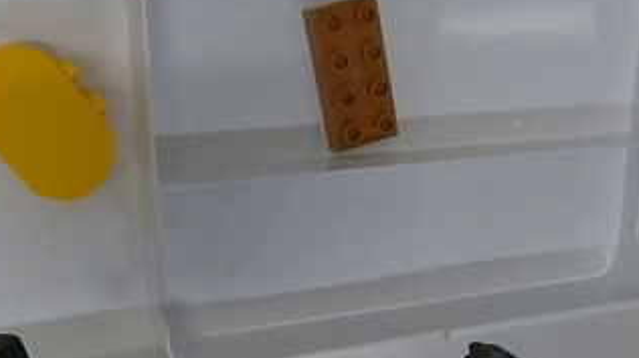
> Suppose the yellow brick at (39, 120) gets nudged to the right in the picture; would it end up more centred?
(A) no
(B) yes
(B) yes
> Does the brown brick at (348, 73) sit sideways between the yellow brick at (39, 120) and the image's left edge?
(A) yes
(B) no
(B) no
